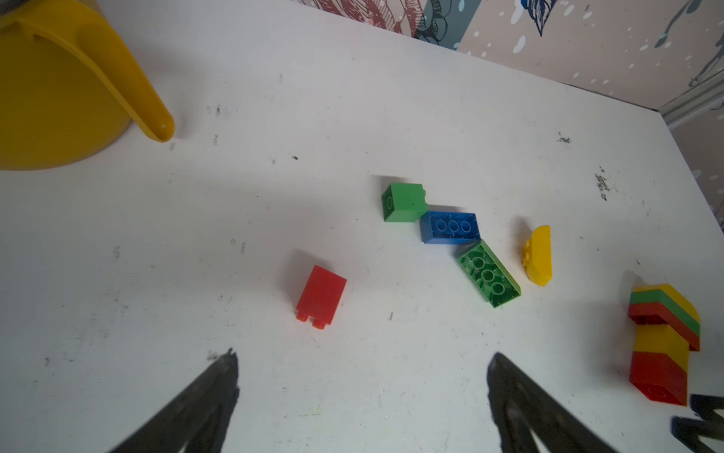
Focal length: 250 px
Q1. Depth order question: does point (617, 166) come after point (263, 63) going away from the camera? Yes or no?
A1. yes

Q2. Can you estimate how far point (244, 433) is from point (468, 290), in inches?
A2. 9.8 inches

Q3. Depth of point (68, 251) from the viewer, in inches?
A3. 8.1 inches

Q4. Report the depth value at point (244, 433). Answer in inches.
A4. 7.7 inches

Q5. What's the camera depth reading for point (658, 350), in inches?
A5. 11.9 inches

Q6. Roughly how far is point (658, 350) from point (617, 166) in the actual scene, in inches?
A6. 12.0 inches

